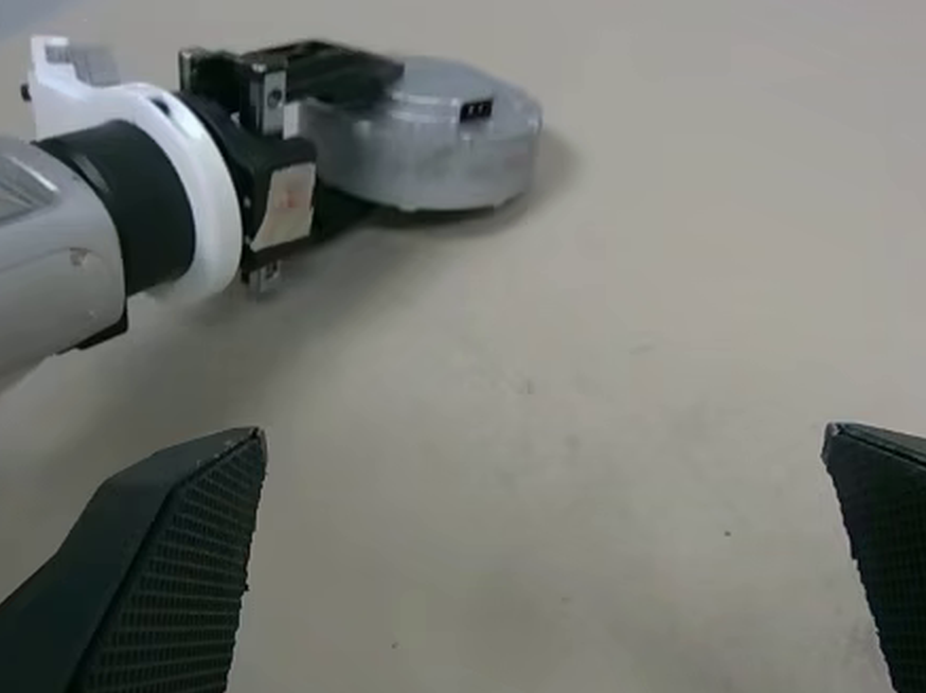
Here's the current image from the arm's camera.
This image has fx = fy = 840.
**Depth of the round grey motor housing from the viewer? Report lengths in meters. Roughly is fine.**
0.26

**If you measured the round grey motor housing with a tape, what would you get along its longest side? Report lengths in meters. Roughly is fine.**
0.08

